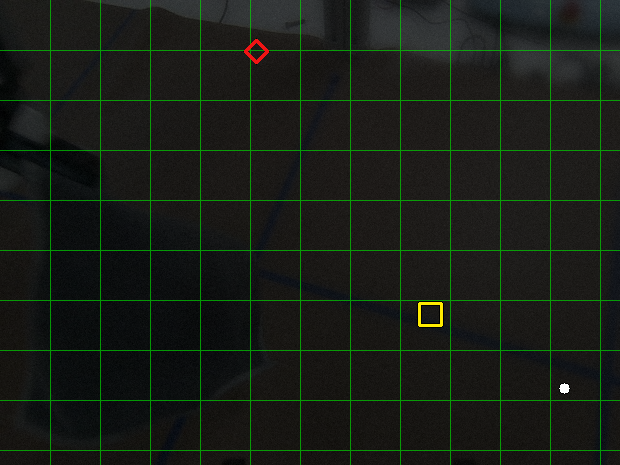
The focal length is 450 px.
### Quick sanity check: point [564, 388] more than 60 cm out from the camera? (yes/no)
no

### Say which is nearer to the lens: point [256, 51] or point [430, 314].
point [430, 314]

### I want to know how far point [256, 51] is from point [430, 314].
48.7 cm

